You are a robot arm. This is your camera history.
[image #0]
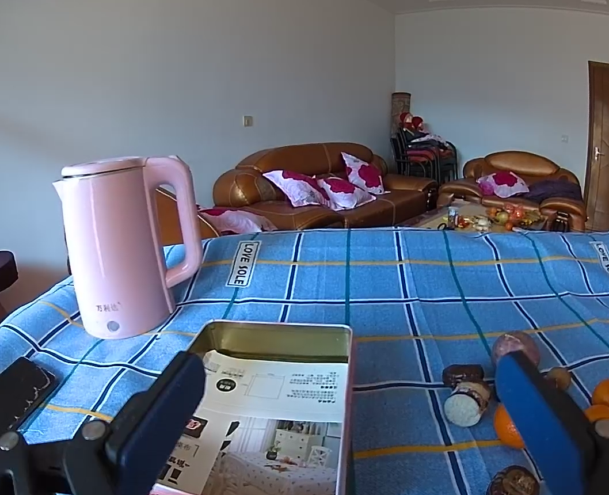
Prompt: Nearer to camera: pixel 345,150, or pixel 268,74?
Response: Pixel 268,74.

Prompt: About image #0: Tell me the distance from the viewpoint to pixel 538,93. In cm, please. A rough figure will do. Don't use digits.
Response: Three hundred seventeen centimetres.

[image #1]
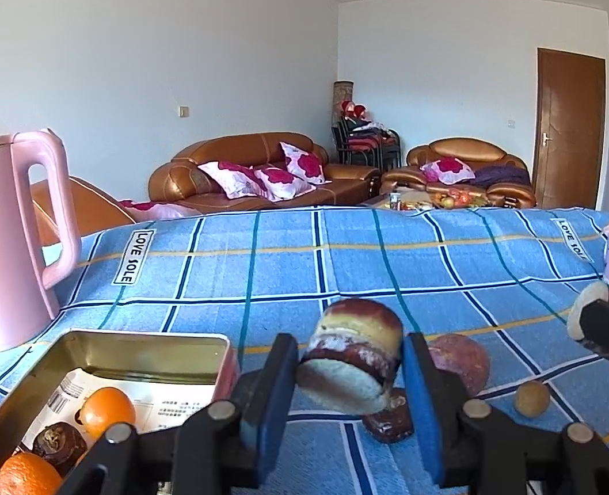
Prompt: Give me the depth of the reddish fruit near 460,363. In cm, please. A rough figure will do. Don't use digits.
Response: Twenty centimetres.

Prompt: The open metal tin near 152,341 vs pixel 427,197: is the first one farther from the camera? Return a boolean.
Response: False

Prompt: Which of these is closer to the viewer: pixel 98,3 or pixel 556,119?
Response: Pixel 98,3.

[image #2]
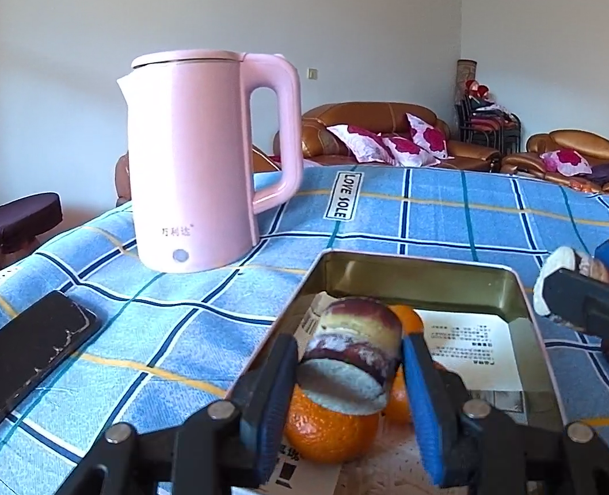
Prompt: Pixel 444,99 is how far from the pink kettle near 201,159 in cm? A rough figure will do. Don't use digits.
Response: Four hundred twenty-nine centimetres.

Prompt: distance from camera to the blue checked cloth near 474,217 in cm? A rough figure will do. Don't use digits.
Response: Thirty-nine centimetres.

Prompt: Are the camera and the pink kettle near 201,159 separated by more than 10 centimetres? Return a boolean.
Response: True

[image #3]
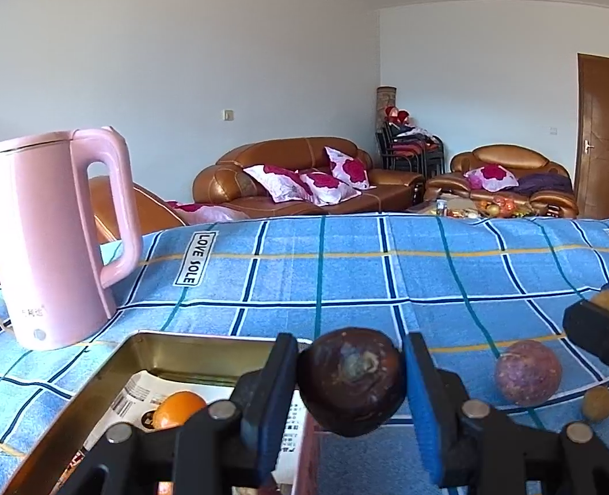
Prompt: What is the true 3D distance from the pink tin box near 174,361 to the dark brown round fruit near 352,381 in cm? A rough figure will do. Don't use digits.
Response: Twenty centimetres.

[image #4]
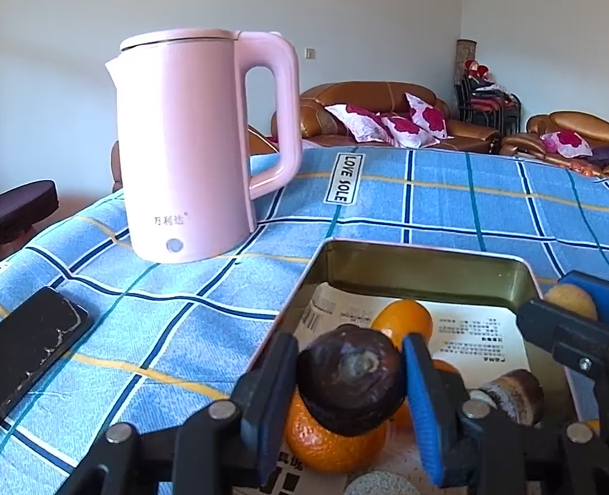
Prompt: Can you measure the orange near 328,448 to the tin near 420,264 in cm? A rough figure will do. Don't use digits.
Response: Fifteen centimetres.

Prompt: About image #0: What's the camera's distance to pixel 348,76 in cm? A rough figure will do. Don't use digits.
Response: Three hundred sixty-three centimetres.

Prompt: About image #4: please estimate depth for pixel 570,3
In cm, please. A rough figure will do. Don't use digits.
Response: Two hundred forty centimetres.

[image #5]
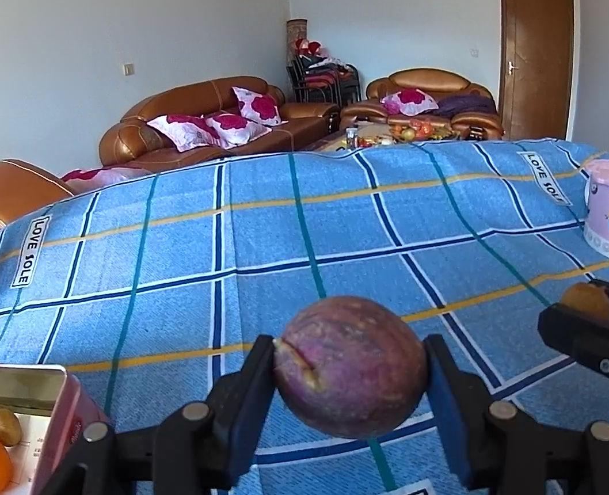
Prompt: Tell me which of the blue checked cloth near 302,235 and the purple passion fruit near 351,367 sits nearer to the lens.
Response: The purple passion fruit.

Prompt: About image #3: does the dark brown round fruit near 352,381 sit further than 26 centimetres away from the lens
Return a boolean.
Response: False

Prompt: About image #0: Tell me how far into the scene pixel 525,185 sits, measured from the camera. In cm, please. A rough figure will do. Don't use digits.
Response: Three hundred centimetres.

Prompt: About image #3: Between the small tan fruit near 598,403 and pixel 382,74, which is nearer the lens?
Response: The small tan fruit near 598,403.

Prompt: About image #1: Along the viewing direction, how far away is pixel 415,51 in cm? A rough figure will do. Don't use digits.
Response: Three hundred seventy-four centimetres.

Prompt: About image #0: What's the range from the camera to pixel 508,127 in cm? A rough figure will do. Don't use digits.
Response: Three hundred fifty-two centimetres.

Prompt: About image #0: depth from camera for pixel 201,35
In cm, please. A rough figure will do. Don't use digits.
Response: Two hundred twenty-nine centimetres.

